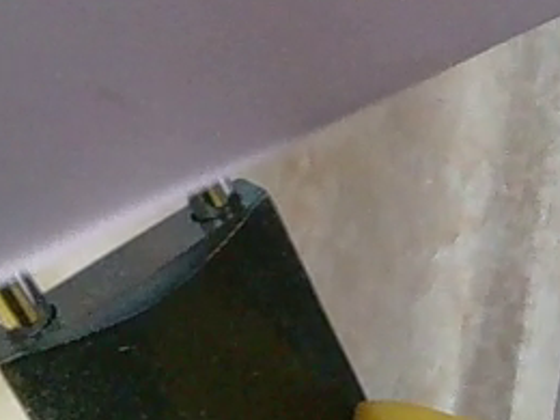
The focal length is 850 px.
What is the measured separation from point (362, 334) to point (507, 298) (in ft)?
0.593

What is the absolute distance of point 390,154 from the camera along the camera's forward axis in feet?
0.890

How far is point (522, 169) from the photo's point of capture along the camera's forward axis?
1.405 ft

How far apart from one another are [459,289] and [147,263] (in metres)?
0.291

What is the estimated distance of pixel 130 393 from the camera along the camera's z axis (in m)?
0.081

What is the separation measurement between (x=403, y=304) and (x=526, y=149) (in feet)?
0.527

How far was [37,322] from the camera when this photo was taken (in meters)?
0.080

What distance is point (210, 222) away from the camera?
0.279 feet

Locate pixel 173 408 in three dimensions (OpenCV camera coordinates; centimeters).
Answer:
(-1.0, 1.9, 8.3)

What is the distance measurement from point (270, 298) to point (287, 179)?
0.420 feet

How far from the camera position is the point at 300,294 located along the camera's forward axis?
8.8 centimetres

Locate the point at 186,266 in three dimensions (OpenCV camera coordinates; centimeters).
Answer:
(-0.9, 0.5, 8.1)

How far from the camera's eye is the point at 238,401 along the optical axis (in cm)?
8.6

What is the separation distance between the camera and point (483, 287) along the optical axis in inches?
15.57

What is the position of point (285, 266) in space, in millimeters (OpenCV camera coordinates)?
(0, 5, 87)

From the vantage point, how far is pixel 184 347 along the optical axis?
81mm

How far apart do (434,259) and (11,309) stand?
0.260 m
